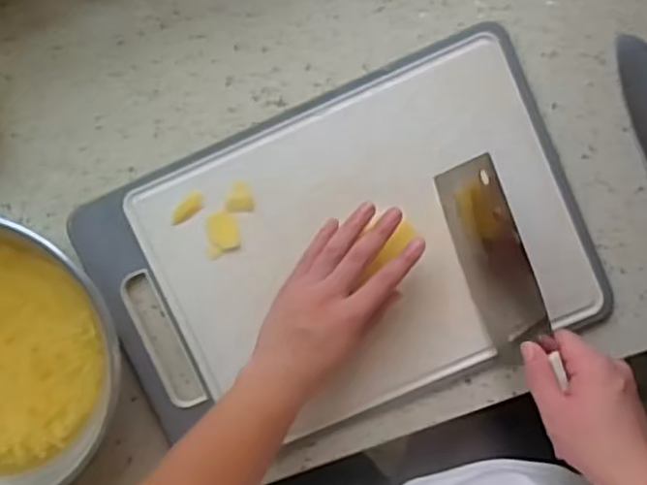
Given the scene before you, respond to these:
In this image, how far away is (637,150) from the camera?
2.053 feet

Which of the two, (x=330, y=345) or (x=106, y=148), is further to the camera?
(x=106, y=148)

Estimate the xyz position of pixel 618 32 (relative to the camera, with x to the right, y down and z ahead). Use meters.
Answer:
(0.263, -0.187, 0.615)

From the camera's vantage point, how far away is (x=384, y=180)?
62.4cm

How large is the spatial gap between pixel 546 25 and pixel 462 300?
0.256 meters

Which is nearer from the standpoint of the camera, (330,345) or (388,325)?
(330,345)

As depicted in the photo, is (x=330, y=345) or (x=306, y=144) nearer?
(x=330, y=345)

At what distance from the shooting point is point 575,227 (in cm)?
62.4

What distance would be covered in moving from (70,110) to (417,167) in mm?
322

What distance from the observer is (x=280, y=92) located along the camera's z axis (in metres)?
0.624

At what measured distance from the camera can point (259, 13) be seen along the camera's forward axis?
2.020 ft

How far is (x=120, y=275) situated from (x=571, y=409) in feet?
1.319

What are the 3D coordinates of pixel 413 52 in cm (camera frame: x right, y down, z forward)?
(8.0, -16.9, 61.5)

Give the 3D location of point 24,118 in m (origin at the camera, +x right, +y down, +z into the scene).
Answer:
(-0.275, -0.114, 0.636)

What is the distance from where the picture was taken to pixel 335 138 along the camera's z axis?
0.618 m

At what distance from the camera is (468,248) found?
0.611m

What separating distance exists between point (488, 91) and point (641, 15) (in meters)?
0.154

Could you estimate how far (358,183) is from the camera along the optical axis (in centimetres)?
62.6

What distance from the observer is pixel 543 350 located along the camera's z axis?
1.823 ft

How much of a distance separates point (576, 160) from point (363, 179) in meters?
0.193

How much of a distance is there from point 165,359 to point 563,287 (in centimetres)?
37.3
